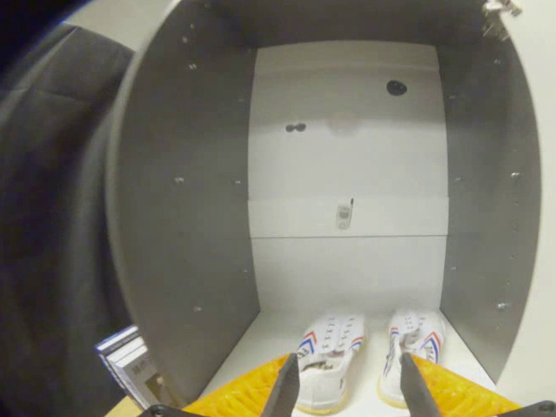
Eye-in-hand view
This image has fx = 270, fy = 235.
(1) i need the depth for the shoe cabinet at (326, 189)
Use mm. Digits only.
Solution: 458
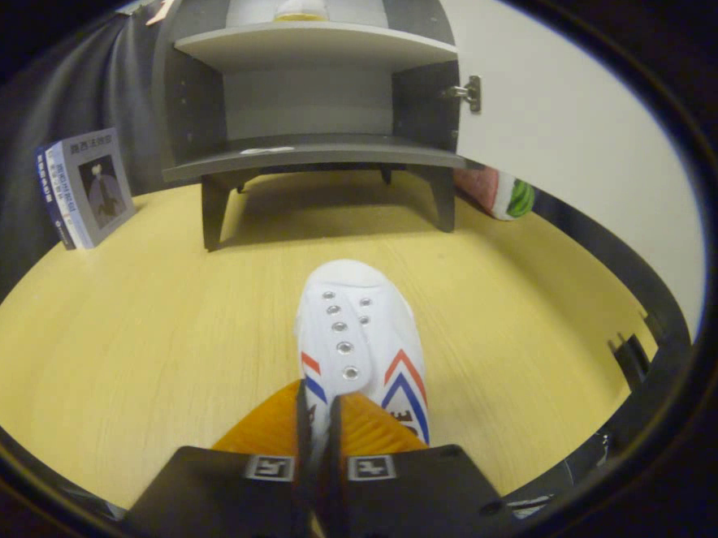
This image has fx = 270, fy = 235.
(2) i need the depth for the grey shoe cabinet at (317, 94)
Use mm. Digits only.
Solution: 427
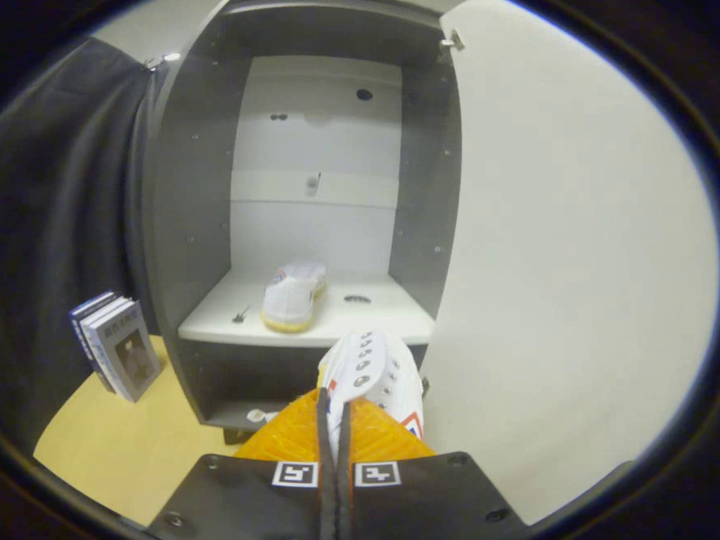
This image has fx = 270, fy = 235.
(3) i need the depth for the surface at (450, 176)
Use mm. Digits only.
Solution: 330
